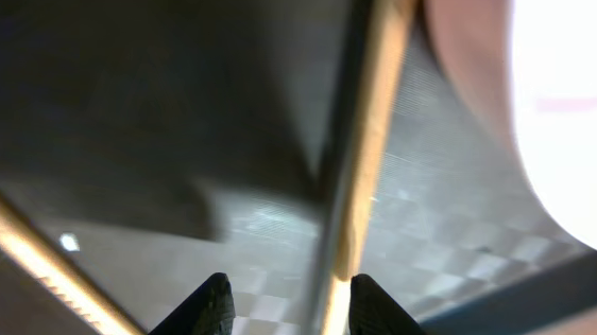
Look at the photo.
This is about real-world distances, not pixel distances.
> How much is the distance from the spot at pixel (491, 324) to the spot at pixel (138, 123)?
About 158 mm
> How far away does the spot at pixel (491, 324) sit from the point where this was shot?
About 148 mm
> i need the depth for the spot at pixel (223, 150)
About 95 mm
> Could you estimate how far the spot at pixel (201, 226) is from the camera?
About 105 mm
> Compute the depth of the spot at pixel (171, 176) in camera coordinates.
About 96 mm
> Distance of the spot at pixel (138, 123) from the lens?
About 88 mm
